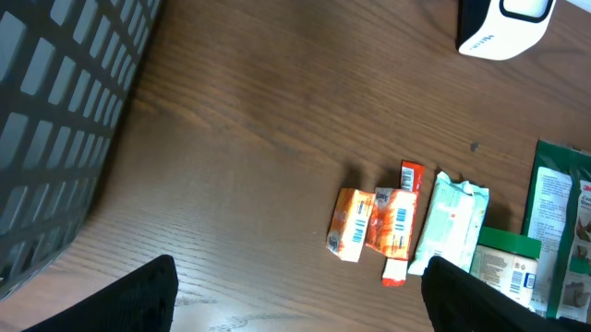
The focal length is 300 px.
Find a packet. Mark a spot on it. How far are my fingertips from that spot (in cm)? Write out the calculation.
Where the fingertips would meet: at (294, 272), depth ≈ 9.5 cm
Packet: at (345, 238), depth ≈ 31.2 cm
Forward = object depth − fingertip depth = 31.2 − 9.5 = 21.7 cm
Right of the fingertips ≈ 5.1 cm
Down from the fingertips ≈ 4.1 cm
Total distance = √(forward² + right² + down²) = √(21.7² + 5.1² + 4.1²) = 22.7 cm
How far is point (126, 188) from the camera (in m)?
0.315
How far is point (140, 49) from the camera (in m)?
0.274
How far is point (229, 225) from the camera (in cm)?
33.7
